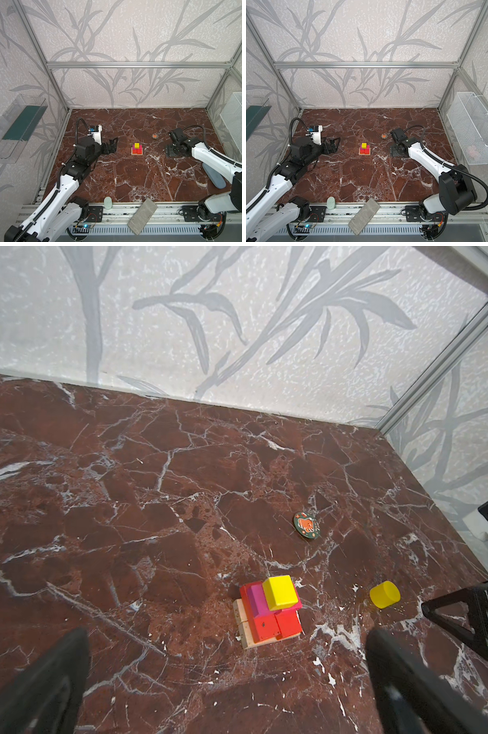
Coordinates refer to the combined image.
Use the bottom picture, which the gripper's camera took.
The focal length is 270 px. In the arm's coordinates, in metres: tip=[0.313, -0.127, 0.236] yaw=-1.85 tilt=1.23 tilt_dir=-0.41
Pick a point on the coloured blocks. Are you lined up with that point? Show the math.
Coloured blocks: at (268, 624)
Going straight down, the gripper lands at: (139, 718)
Error right in the picture ≈ 0.124 m
Error up in the picture ≈ 0.079 m
Picture right, in the arm's axes = (cos(yaw), sin(yaw)) = (cos(-1.85), sin(-1.85)) = (-0.276, -0.961)
Picture up, in the arm's axes = (-sin(yaw), cos(yaw)) = (0.961, -0.276)
Move = error right · picture right + error up · picture up = 0.124 · (-0.276, -0.961) + 0.079 · (0.961, -0.276) = (0.042, -0.141) m
Goal = tip + move = (0.313, -0.127) + (0.042, -0.141) = (0.355, -0.268) m
Length of the move = √(0.042² + (-0.141)²) = 0.147 m
Lined up (within 0.02 m)? 0.147 ≥ 0.02, so no
